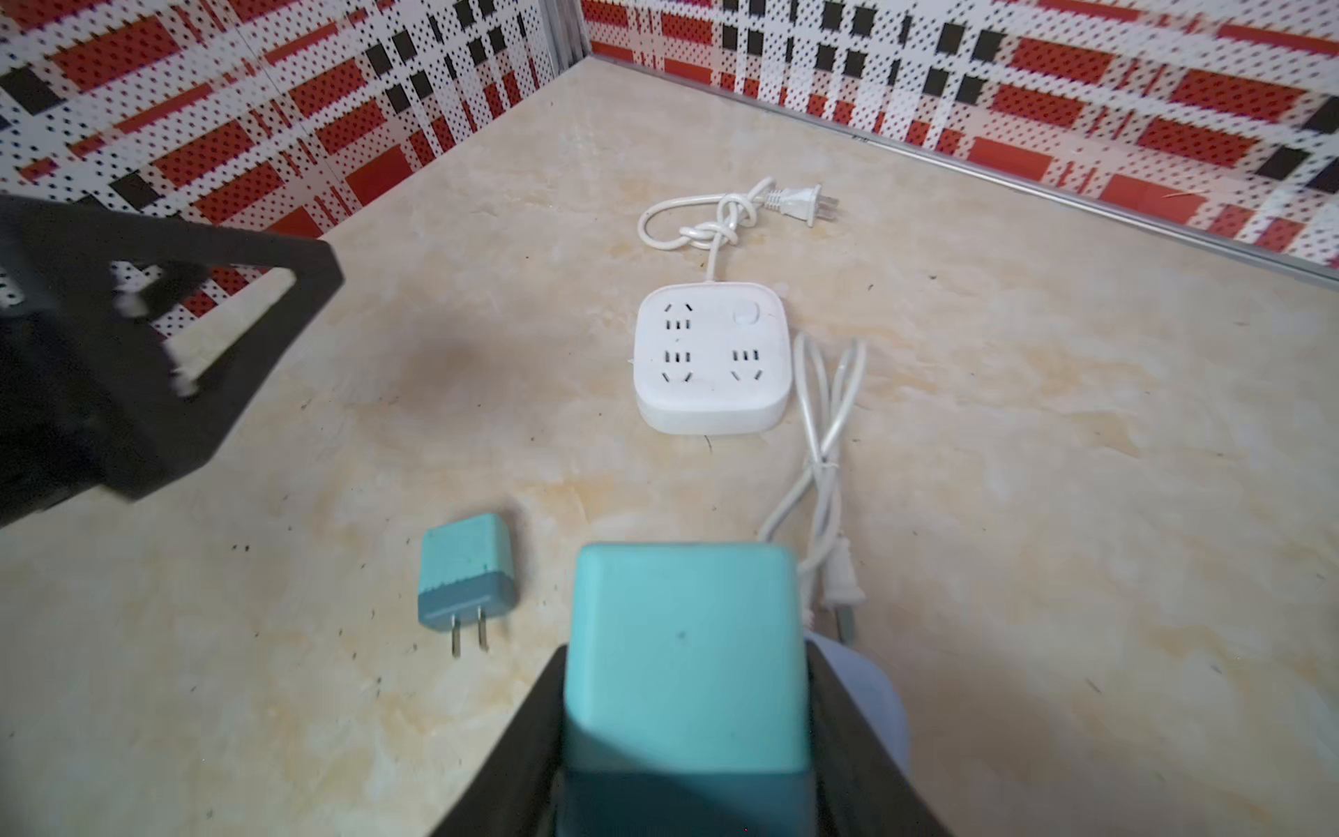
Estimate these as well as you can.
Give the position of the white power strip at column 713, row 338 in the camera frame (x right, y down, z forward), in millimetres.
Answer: (23, -41, 297)
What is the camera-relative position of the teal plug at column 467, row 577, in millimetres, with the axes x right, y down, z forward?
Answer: (-104, 78, 232)
